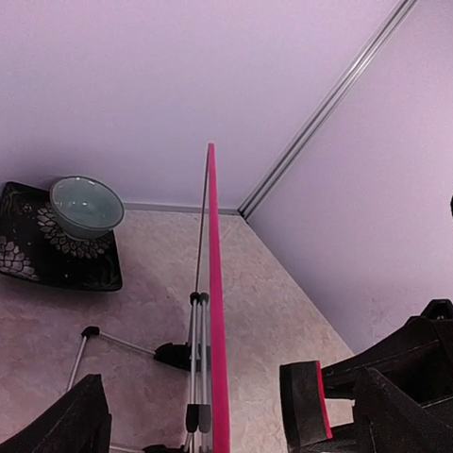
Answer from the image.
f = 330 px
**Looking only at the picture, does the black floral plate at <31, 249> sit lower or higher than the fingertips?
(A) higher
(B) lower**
A

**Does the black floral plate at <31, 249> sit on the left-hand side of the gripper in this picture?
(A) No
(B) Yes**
B

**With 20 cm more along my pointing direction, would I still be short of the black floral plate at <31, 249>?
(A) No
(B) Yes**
B

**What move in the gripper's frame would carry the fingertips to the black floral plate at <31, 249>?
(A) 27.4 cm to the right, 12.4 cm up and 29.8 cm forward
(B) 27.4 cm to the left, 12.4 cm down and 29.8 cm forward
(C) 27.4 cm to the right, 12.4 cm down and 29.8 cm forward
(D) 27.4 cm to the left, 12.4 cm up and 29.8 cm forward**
B

